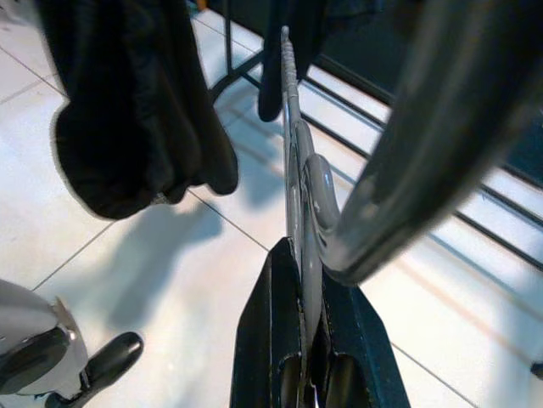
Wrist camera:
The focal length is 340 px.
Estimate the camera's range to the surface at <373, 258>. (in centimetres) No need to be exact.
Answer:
7cm
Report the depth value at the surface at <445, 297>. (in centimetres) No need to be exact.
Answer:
79cm
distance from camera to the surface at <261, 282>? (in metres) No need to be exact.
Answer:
0.08m
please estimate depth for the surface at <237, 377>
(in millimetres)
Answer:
68mm
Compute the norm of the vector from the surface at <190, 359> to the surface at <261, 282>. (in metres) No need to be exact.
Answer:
0.71m
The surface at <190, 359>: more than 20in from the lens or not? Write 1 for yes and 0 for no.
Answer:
1
